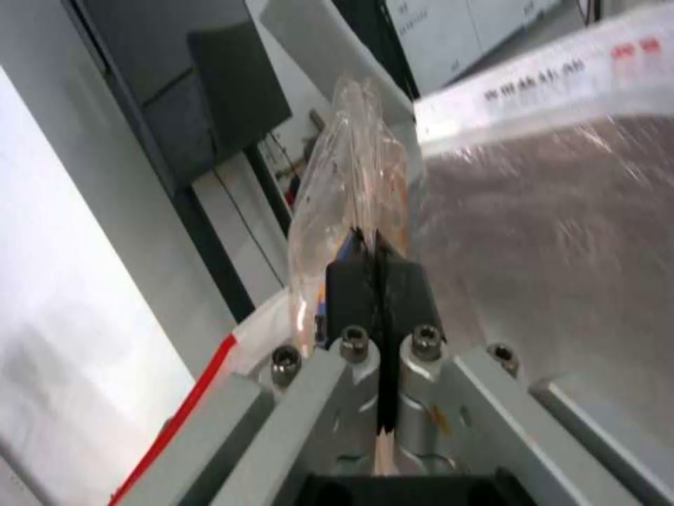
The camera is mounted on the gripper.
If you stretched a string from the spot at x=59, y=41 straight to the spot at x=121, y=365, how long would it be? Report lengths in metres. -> 0.529
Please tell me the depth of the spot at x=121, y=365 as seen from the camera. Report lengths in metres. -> 0.763
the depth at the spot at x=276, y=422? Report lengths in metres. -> 0.068
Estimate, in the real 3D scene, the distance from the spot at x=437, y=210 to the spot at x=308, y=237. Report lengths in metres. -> 0.110
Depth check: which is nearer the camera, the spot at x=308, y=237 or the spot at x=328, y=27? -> spot at x=308, y=237
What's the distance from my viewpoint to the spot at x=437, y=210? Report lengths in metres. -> 0.241
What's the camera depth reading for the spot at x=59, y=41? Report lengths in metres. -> 0.703
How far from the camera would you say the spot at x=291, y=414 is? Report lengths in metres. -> 0.069
